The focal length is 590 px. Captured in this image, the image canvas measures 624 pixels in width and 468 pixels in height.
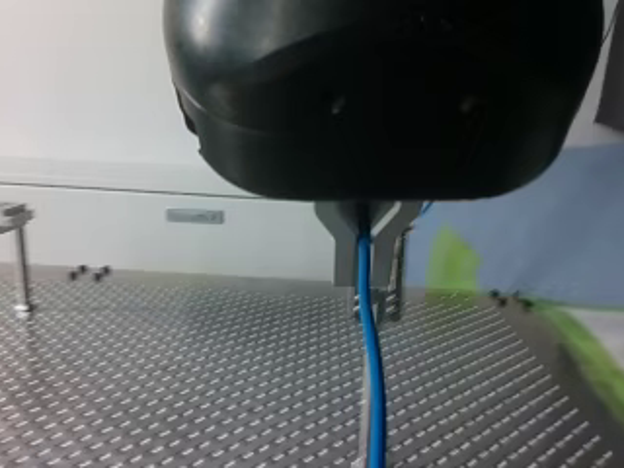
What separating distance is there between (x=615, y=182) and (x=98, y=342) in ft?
3.043

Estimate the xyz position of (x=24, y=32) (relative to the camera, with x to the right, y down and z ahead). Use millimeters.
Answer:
(-650, -456, 1364)

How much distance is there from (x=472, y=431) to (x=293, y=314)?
0.860 feet

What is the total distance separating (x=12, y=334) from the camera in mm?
558

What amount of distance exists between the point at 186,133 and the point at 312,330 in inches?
36.29

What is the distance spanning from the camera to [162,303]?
661mm

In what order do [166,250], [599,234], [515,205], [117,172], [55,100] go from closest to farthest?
[599,234]
[515,205]
[166,250]
[117,172]
[55,100]

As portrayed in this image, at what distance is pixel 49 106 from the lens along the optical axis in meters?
1.401

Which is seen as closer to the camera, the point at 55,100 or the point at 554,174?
the point at 554,174

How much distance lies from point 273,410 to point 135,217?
848mm

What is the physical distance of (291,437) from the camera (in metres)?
0.416

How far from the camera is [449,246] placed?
77.4cm

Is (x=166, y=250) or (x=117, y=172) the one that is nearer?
(x=166, y=250)

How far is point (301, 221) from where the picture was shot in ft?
3.935

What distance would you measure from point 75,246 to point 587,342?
99.0cm

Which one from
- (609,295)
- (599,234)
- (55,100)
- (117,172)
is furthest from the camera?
(55,100)

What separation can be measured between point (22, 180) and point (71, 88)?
0.976 feet

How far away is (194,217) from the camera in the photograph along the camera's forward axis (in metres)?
1.206

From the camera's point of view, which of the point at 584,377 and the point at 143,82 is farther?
the point at 143,82

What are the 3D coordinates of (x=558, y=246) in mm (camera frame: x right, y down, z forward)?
(407, 21, 978)

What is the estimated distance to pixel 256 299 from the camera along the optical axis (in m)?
0.688

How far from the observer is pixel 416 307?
2.273ft

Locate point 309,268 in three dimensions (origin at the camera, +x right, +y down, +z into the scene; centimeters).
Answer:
(-0.6, 7.1, 121.9)
